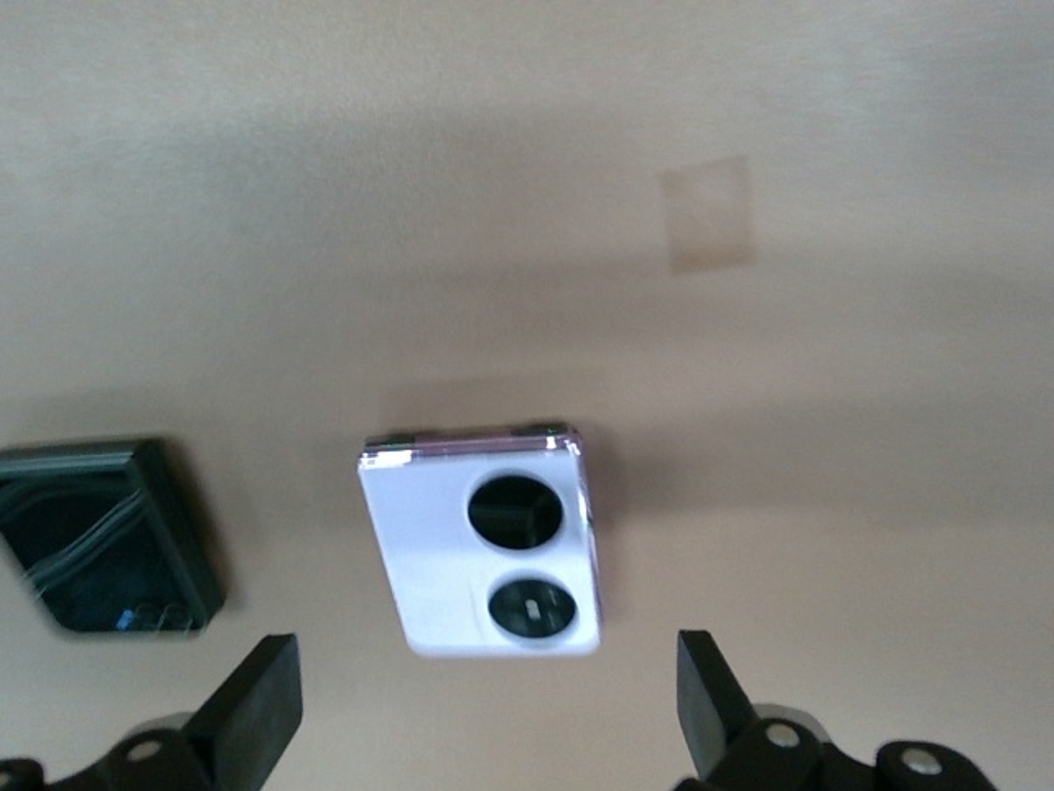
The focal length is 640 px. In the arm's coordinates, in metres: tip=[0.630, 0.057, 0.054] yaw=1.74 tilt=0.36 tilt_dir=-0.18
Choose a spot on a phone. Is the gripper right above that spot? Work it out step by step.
Phone: at (481, 514)
Where the gripper would land: (519, 532)
Gap right in the image: about -0.012 m
Gap up in the image: about 0.006 m
Image right, in the arm's axes = (cos(yaw), sin(yaw)) = (cos(1.74), sin(1.74)) = (-0.168, 0.986)
Image up, in the arm's axes = (-sin(yaw), cos(yaw)) = (-0.986, -0.168)
Move = gap right * image right + gap up * image up = -0.012 * (-0.168, 0.986) + 0.006 * (-0.986, -0.168) = (-0.004, -0.013) m
Goal = tip + move = (0.630, 0.057) + (-0.004, -0.013) = (0.626, 0.044) m
Length of the move = sqrt((-0.004)^2 + (-0.013)^2) = 0.014 m
Lined up (within 0.02 m)? 0.014 < 0.02, so yes
